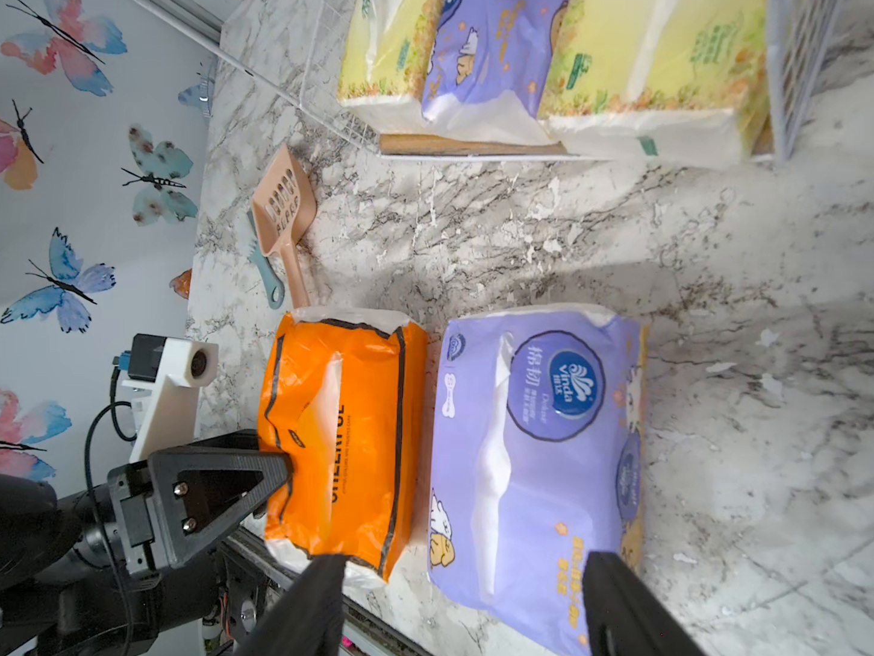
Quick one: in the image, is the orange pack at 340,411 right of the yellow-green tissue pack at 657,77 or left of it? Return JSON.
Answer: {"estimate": "left"}
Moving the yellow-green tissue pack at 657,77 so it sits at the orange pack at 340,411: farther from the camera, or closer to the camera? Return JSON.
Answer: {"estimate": "farther"}
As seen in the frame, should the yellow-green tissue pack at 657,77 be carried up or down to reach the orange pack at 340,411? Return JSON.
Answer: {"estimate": "down"}
